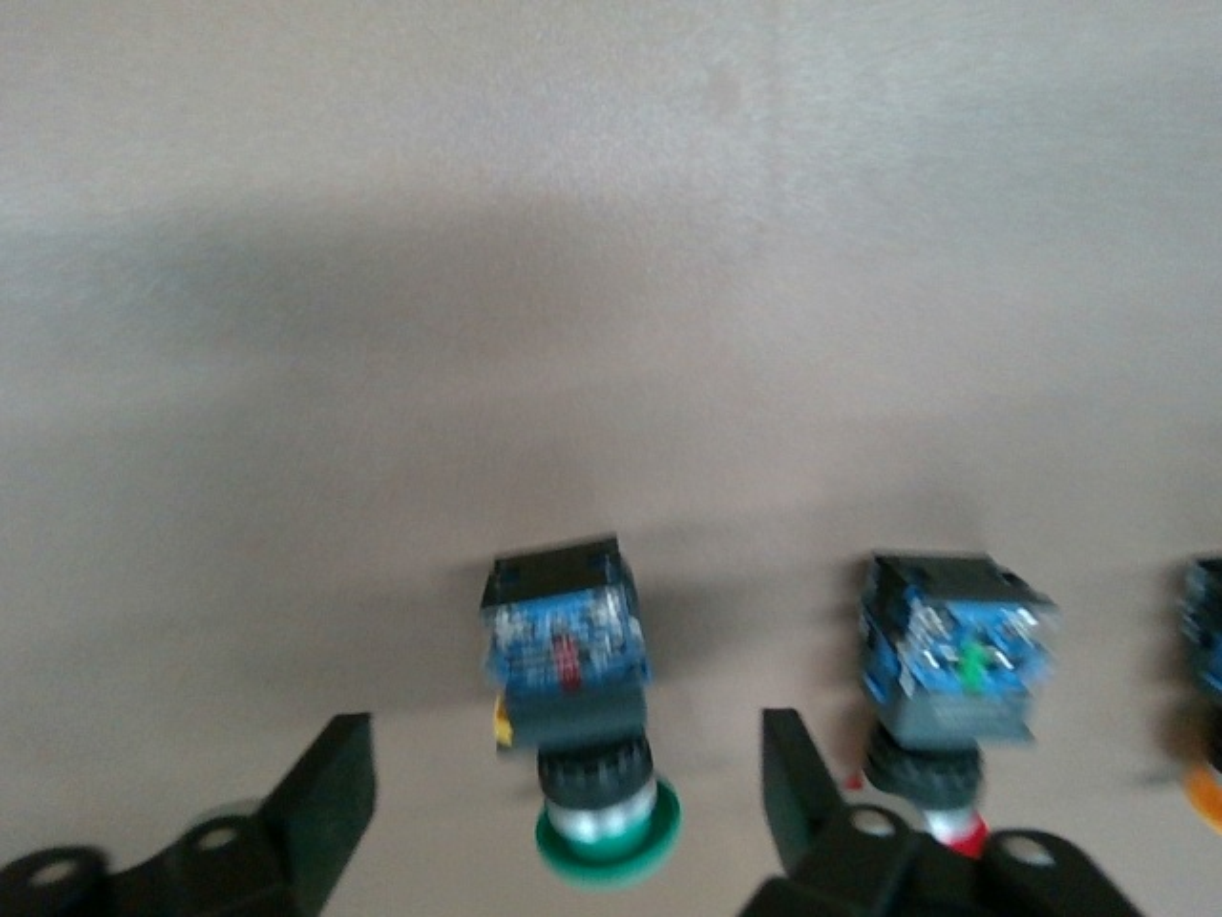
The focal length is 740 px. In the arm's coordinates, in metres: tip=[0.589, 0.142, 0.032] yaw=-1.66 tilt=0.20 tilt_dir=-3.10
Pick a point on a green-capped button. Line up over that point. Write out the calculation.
Green-capped button: pixel (583, 736)
Spot straight below the gripper: (567, 722)
Gap right in the image ≈ 0.003 m
Gap up in the image ≈ -0.004 m
Image right, in the arm's axes = (cos(yaw), sin(yaw)) = (cos(-1.66), sin(-1.66)) = (-0.089, -0.996)
Image up, in the arm's axes = (-sin(yaw), cos(yaw)) = (0.996, -0.089)
Move = gap right × image right + gap up × image up = 0.003 × (-0.089, -0.996) + (-0.004) × (0.996, -0.089) = (-0.004, -0.003) m
Goal = tip + move = (0.589, 0.142) + (-0.004, -0.003) = (0.585, 0.139) m
Distance to move = √((-0.004)² + (-0.003)²) = 0.005 m
Lined up before the move (within 0.02 m)? 0.005 < 0.02, so yes
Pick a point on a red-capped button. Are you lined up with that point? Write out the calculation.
Red-capped button: pixel (951, 671)
Spot straight below the gripper: (567, 722)
Gap right in the image ≈ 0.091 m
Gap up in the image ≈ 0.005 m
Image right, in the arm's axes = (cos(yaw), sin(yaw)) = (cos(-1.66), sin(-1.66)) = (-0.089, -0.996)
Image up, in the arm's axes = (-sin(yaw), cos(yaw)) = (0.996, -0.089)
Move = gap right × image right + gap up × image up = 0.091 × (-0.089, -0.996) + 0.005 × (0.996, -0.089) = (-0.003, -0.091) m
Goal = tip + move = (0.589, 0.142) + (-0.003, -0.091) = (0.586, 0.051) m
Distance to move = √((-0.003)² + (-0.091)²) = 0.091 m
Lined up (within 0.02 m)? 0.091 ≥ 0.02, so no
